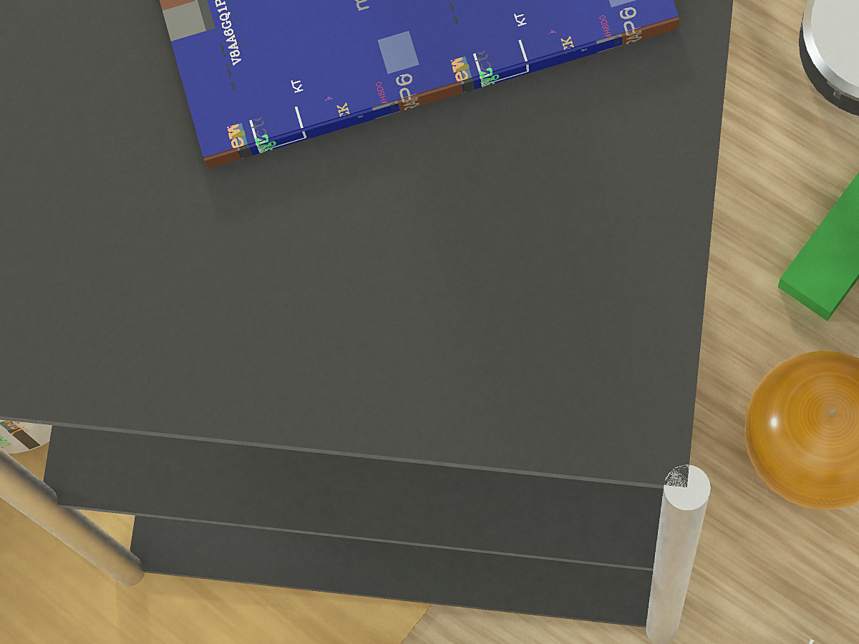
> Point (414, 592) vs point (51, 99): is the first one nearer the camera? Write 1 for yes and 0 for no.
0
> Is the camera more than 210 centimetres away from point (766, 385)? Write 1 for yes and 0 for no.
0
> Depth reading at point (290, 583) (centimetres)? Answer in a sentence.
The depth at point (290, 583) is 122.8 centimetres.
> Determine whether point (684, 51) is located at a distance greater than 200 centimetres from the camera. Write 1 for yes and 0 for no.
0
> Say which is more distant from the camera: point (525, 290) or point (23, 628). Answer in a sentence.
Of the pair point (525, 290) and point (23, 628), the one farther out is point (23, 628).
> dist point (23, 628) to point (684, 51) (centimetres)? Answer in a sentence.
As the crow flies, point (23, 628) to point (684, 51) is 54.2 centimetres.
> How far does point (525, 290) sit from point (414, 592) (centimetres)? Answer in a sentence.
The estimated distance from point (525, 290) to point (414, 592) is 40.3 centimetres.
